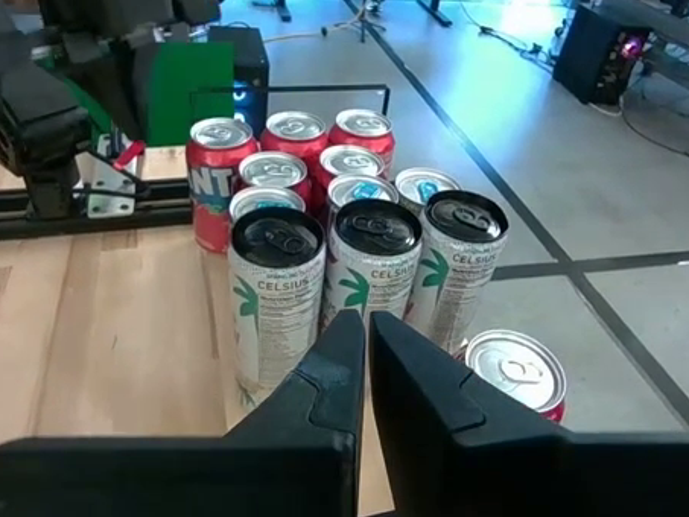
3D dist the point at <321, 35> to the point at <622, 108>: 2.2m.
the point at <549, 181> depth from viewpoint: 2.4m.
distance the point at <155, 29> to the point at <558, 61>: 3.6m.
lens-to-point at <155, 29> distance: 0.4m.
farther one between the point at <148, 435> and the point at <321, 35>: The point at <321, 35>.
